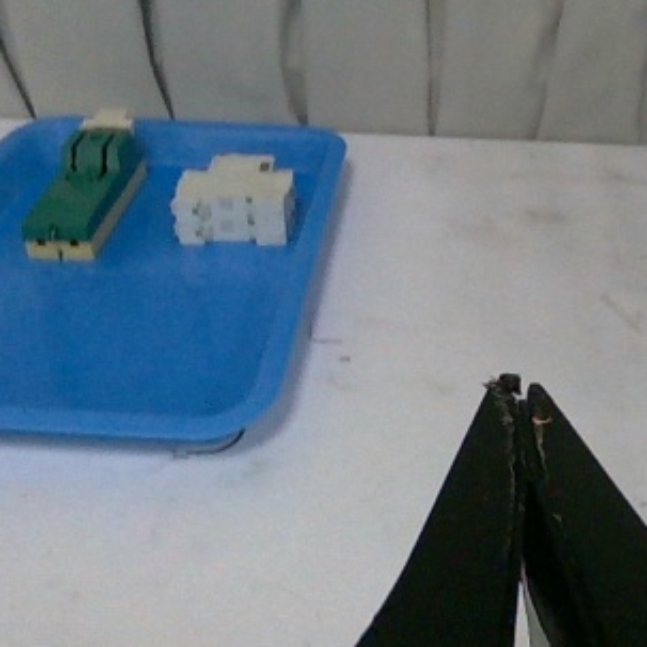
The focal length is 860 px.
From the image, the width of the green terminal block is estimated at 5.2 centimetres.
